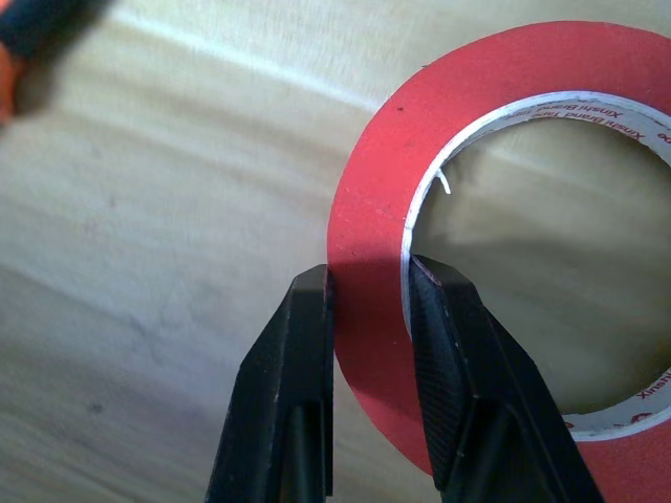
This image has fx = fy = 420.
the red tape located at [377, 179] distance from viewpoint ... 9.4 cm
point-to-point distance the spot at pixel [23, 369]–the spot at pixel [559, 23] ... 16.7 cm
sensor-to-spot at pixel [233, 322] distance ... 11.5 cm
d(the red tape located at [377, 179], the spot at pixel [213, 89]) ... 5.6 cm
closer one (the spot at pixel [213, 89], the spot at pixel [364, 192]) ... The spot at pixel [364, 192]
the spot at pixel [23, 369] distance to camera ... 12.1 cm
